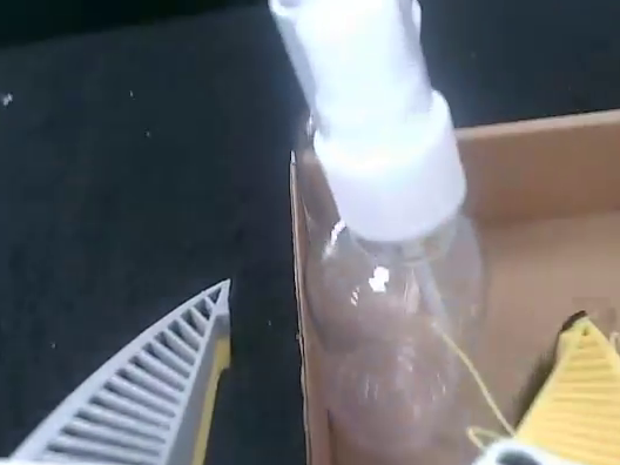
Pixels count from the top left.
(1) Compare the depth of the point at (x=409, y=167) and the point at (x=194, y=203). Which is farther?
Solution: point at (x=194, y=203)
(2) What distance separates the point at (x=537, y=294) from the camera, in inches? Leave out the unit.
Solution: 8.5
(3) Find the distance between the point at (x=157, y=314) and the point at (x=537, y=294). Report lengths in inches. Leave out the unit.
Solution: 6.1
